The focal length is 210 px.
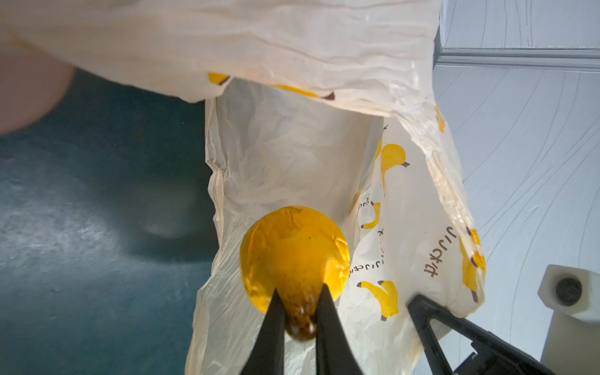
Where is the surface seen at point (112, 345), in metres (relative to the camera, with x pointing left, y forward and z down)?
(0.145, 0.164, 0.118)

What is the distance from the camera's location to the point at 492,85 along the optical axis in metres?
0.569

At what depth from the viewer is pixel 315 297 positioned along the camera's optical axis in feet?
0.257

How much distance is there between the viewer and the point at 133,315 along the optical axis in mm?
169

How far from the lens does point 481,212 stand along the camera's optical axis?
0.542 meters

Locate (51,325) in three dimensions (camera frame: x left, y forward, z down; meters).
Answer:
(0.155, 0.132, 0.083)

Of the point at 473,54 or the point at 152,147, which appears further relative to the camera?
the point at 473,54

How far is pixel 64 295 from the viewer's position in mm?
131

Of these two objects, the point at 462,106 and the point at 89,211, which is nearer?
the point at 89,211

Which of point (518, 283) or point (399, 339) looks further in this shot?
point (518, 283)

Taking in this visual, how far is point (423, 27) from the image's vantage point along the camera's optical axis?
0.079 m

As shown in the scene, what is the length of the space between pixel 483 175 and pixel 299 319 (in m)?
0.687

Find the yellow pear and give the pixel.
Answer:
(294, 247)

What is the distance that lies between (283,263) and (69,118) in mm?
129

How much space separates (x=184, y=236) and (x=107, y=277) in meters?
0.052

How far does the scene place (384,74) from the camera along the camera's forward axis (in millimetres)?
80

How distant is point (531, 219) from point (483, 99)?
1.011ft

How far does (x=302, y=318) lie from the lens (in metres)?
0.074
